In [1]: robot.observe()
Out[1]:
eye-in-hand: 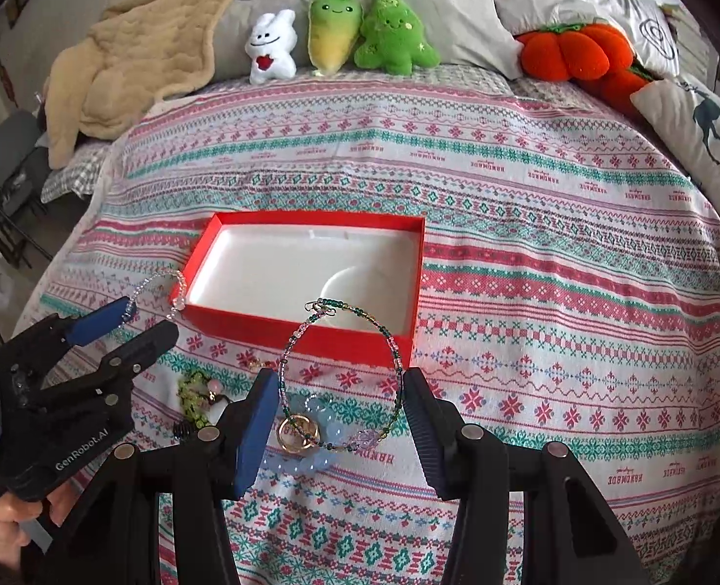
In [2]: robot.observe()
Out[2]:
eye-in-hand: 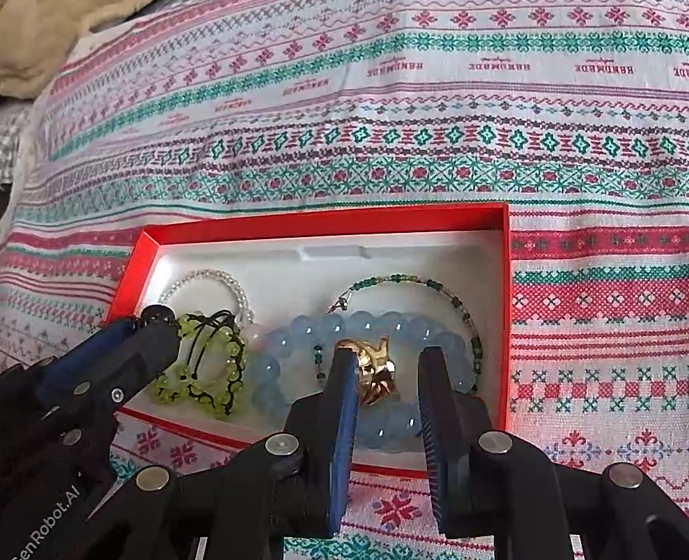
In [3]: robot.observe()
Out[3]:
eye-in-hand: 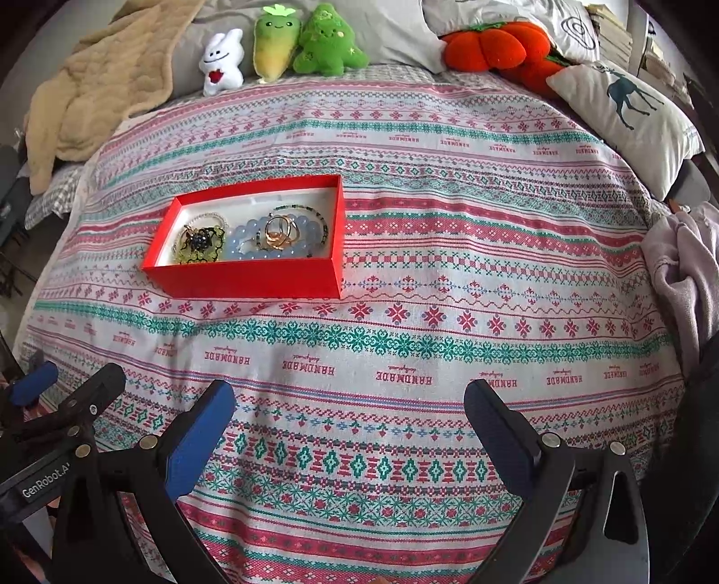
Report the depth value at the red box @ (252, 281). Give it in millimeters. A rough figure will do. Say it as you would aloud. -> Two hundred nineteen millimetres.
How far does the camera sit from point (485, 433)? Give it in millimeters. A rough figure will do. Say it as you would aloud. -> Eighty-two millimetres.
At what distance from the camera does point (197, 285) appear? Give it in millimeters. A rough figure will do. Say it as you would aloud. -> Two hundred twenty-two millimetres.
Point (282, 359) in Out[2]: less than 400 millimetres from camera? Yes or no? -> Yes.
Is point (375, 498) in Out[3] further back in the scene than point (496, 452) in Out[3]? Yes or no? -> Yes.
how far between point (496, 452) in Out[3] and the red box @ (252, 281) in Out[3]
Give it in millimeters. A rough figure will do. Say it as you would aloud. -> Two hundred seven millimetres.
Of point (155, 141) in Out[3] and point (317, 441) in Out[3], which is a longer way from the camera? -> Point (155, 141) in Out[3].
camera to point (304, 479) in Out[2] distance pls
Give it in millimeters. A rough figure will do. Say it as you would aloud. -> Seventy-five millimetres.
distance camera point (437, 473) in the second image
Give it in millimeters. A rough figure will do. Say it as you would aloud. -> Seventy-five millimetres.
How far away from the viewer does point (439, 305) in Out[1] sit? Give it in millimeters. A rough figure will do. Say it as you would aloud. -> Two hundred forty-six millimetres.
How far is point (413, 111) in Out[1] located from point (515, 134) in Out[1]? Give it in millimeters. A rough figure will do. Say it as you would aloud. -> One hundred forty-one millimetres.
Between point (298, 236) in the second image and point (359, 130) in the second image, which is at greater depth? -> Point (359, 130) in the second image.
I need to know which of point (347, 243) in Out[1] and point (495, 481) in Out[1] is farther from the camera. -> Point (347, 243) in Out[1].
